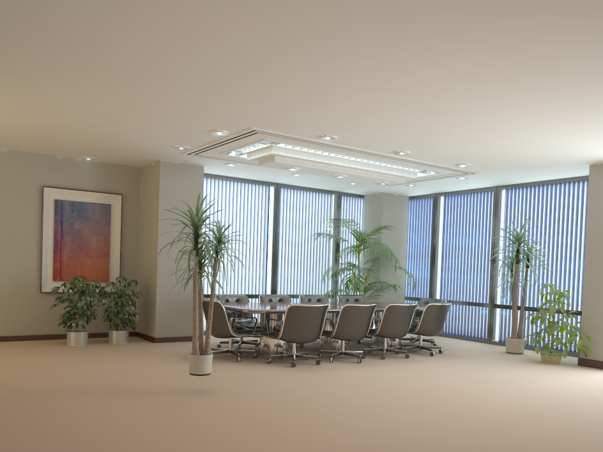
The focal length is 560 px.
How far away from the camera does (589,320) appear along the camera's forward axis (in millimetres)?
8400

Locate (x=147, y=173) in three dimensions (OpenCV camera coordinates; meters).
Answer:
(-2.67, -0.89, 9.92)

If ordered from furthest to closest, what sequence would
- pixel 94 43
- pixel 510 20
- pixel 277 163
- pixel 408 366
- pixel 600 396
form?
pixel 277 163, pixel 408 366, pixel 600 396, pixel 94 43, pixel 510 20

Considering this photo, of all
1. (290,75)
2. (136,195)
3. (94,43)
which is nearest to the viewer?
(94,43)

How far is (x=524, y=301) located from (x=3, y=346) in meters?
8.44

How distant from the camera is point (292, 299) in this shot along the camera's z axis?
38.8ft

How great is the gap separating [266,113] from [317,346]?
179 inches

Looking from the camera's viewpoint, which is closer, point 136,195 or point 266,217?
point 136,195

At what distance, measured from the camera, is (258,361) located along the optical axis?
774cm

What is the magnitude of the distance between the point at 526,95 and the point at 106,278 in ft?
23.8

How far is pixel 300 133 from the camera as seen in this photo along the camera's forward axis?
730 centimetres

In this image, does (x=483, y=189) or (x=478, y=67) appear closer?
(x=478, y=67)

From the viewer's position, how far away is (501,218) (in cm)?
1094

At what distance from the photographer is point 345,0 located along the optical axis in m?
3.78

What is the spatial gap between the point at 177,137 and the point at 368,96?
313 centimetres

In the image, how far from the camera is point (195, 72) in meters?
5.20

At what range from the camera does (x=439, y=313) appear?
8.90 meters

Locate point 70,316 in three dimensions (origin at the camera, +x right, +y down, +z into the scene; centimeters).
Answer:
(-358, 140, 860)

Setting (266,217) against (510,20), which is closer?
(510,20)

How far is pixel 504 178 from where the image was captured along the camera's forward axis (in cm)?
1008

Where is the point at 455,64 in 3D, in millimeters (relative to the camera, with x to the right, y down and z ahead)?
(1258, -1316, 4791)

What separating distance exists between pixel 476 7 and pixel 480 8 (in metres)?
0.02

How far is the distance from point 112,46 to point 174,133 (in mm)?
2876
